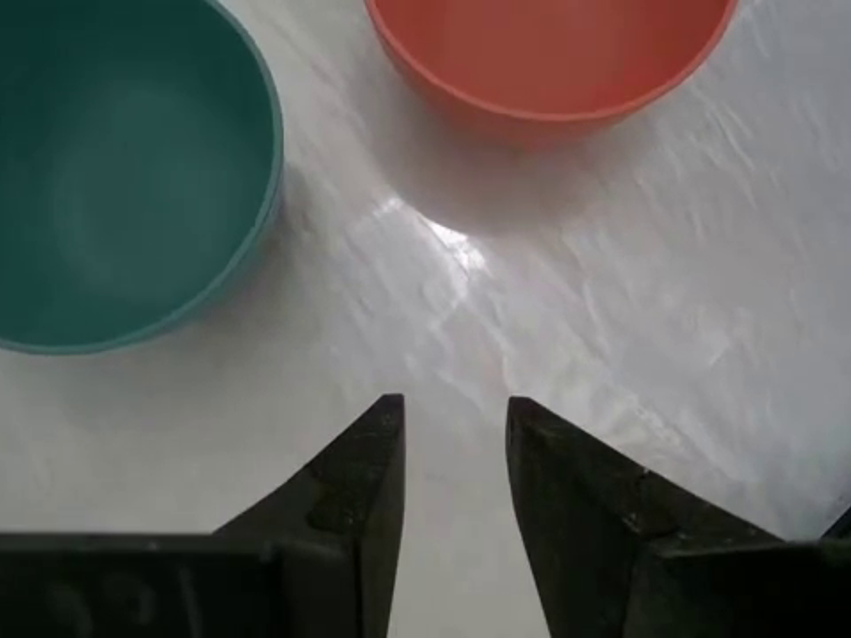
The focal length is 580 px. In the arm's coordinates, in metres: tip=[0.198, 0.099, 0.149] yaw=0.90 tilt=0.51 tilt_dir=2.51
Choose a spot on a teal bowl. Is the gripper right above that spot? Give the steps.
Teal bowl: pixel (75, 144)
Spot straight below the gripper: (435, 415)
Offset right in the picture ≈ -0.172 m
Offset up in the picture ≈ 0.129 m
Picture right, in the arm's axes = (cos(yaw), sin(yaw)) = (cos(0.90), sin(0.90)) = (0.622, 0.783)
Picture up, in the arm's axes = (-sin(yaw), cos(yaw)) = (-0.783, 0.622)
Move = offset right × picture right + offset up × picture up = -0.172 × (0.622, 0.783) + 0.129 × (-0.783, 0.622) = (-0.208, -0.054) m
Target = tip + move = (0.198, 0.099) + (-0.208, -0.054) = (-0.010, 0.045) m
Distance to move = √((-0.208)² + (-0.054)²) = 0.215 m
Lined up (within 0.02 m)? 0.215 ≥ 0.02, so no
